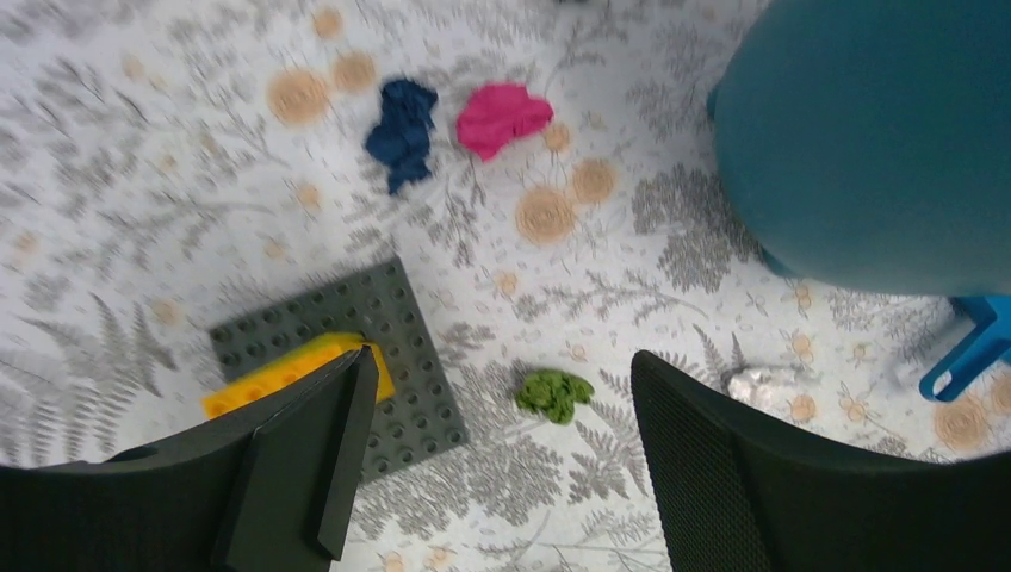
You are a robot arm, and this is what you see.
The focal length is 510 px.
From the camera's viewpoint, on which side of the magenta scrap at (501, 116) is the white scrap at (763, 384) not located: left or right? left
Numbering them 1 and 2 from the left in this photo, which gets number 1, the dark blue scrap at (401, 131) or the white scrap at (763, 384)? the dark blue scrap
